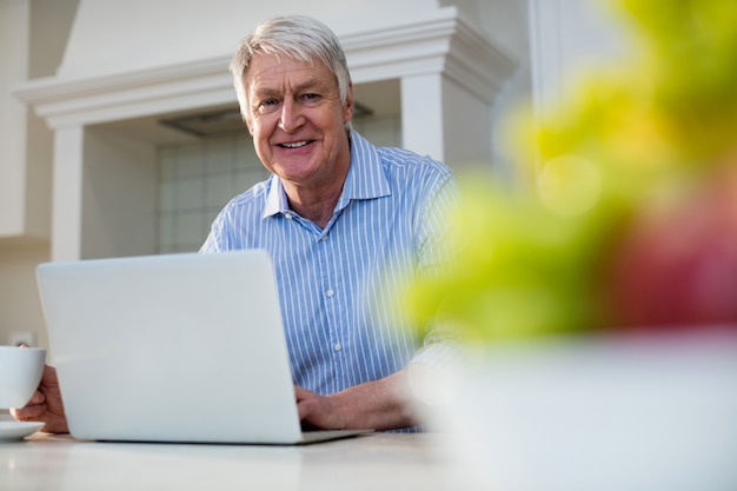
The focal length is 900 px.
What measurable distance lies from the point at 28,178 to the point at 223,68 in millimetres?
841

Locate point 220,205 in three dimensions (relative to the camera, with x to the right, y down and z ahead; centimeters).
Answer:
(-50, -14, 304)

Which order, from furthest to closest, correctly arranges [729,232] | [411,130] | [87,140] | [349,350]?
[87,140] > [411,130] > [349,350] > [729,232]

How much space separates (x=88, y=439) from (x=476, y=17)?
6.27ft

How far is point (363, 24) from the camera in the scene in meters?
2.27

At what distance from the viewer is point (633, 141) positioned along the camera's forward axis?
10.7 inches

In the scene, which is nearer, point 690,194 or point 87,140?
point 690,194

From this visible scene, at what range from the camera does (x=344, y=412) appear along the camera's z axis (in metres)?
1.13

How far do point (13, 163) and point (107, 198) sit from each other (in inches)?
12.6

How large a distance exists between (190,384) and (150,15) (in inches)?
79.0

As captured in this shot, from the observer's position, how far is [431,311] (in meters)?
0.29

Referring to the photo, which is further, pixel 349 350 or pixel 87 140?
pixel 87 140

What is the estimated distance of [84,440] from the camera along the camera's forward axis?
105cm

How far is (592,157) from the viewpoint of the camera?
10.9 inches

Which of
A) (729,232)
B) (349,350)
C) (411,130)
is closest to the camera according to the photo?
(729,232)

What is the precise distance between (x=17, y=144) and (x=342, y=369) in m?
1.84

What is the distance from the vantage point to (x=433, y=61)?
2246 mm

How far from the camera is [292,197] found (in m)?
1.66

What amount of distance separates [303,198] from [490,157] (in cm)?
107

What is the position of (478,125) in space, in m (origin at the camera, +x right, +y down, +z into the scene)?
(0.31, -0.33, 2.50)

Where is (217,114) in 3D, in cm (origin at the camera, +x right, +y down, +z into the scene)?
(-46, -40, 276)

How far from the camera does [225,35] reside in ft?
8.42

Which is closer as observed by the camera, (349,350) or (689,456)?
(689,456)
